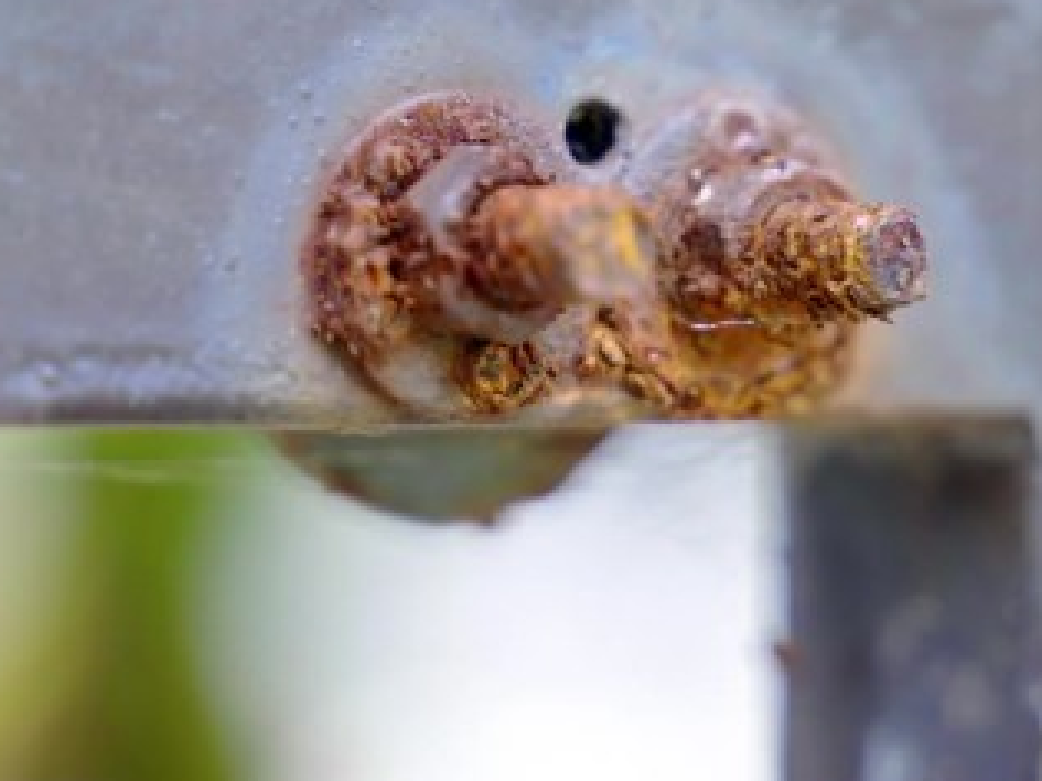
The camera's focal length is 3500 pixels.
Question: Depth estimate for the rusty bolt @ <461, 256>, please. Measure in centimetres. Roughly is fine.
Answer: About 23 cm from the camera.

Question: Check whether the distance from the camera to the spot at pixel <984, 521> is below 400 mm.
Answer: Yes

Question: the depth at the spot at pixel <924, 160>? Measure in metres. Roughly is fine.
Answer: Approximately 0.26 m.

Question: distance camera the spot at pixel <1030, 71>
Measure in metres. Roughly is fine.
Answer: Close to 0.27 m.

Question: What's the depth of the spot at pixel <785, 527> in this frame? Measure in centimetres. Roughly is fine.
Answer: It's roughly 30 cm from the lens.

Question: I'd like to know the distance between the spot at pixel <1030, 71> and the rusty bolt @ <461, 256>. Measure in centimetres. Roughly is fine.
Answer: Estimated: 6 cm.

